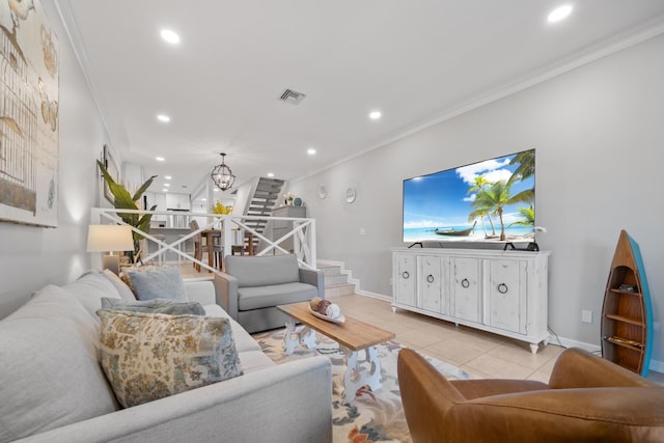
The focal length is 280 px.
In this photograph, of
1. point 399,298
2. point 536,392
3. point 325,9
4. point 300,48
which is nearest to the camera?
point 536,392

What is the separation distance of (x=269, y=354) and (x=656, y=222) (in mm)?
3259

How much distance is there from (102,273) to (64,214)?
64 cm

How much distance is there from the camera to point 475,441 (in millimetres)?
662

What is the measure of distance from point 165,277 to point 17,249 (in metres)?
0.96

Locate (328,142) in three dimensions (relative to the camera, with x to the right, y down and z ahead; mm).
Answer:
(-61, -1331, 4723)

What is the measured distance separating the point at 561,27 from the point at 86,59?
3983 millimetres

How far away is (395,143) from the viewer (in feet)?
14.5

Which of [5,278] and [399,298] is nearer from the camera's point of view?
[5,278]

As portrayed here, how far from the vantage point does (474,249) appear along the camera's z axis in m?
3.04

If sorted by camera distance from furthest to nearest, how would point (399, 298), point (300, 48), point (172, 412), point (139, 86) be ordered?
point (399, 298) → point (139, 86) → point (300, 48) → point (172, 412)

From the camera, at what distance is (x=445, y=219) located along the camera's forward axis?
3436 mm

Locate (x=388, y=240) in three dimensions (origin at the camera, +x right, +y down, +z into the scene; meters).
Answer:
(0.90, 0.30, 4.47)

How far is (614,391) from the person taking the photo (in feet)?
1.78

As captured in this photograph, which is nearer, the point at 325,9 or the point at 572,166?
the point at 325,9

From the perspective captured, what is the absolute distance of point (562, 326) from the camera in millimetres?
2596

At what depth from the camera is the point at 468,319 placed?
2920mm

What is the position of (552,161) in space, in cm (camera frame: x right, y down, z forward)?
(213, -58, 271)

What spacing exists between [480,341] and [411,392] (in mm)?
2209

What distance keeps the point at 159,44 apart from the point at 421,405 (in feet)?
9.89

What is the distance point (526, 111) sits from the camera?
114 inches

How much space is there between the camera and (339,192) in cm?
570
